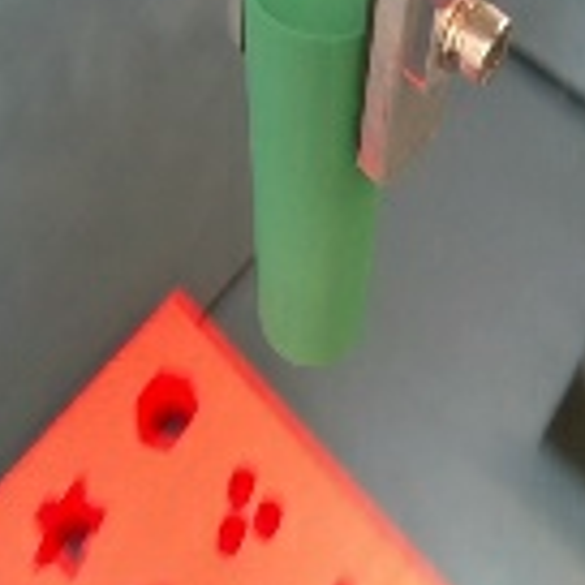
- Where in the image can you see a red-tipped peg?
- Can't see any red-tipped peg.
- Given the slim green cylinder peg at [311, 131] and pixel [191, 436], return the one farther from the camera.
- Pixel [191, 436].
